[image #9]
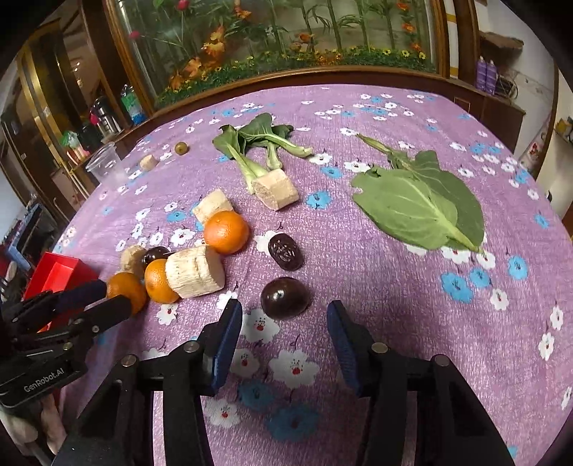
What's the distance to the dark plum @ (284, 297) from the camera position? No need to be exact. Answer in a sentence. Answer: It's roughly 12 centimetres from the lens.
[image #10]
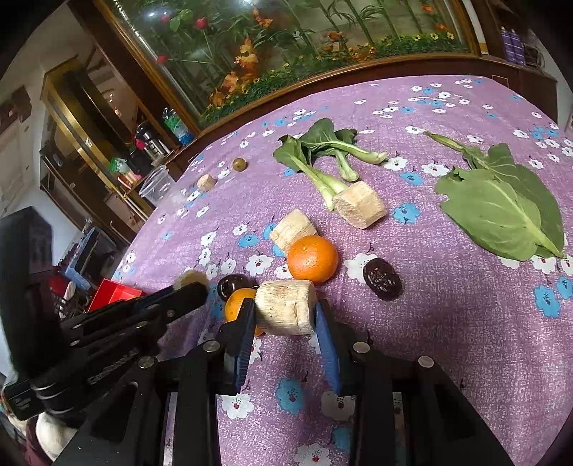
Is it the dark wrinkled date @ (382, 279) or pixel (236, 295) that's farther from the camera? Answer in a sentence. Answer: The more distant is pixel (236, 295).
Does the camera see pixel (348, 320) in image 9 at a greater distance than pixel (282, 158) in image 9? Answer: no
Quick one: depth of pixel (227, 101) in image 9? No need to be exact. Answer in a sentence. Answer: I'd estimate 48 centimetres.
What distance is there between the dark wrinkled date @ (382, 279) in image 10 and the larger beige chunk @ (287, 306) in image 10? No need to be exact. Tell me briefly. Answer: roughly 6 centimetres
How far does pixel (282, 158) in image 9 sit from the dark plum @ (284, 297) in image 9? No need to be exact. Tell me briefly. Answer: Close to 17 centimetres.
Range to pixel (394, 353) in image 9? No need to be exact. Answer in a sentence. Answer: The camera is 7 centimetres from pixel (394, 353) in image 9.
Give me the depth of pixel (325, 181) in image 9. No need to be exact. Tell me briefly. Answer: 20 centimetres or so.
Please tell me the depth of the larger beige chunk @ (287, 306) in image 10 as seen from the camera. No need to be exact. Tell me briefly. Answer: Approximately 11 centimetres.
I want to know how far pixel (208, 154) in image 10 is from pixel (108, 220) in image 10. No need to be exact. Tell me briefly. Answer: Around 352 centimetres.
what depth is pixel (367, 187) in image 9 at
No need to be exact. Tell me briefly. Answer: Maybe 18 centimetres.
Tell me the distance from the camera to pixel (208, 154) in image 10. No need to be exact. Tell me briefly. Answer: About 54 centimetres from the camera.
